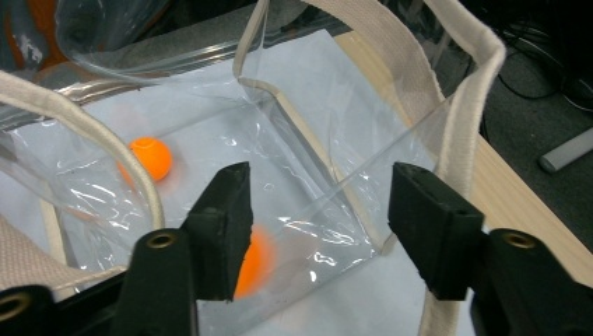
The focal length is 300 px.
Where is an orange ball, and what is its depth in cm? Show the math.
Pixel: (258, 262)
Edges: (247, 296), (266, 233)
Apparent size = √((266 - 247)² + (296 - 233)²) = 66 px
Physical size ≈ 5.4 cm
Depth = focal length · physical size / apparent size = 300 · 5.4 / 66 = 24.5 cm
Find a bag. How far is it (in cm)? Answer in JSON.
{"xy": [293, 115], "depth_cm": 32.8}
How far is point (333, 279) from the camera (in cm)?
26.1
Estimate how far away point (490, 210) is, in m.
0.327
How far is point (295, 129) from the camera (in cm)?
32.4
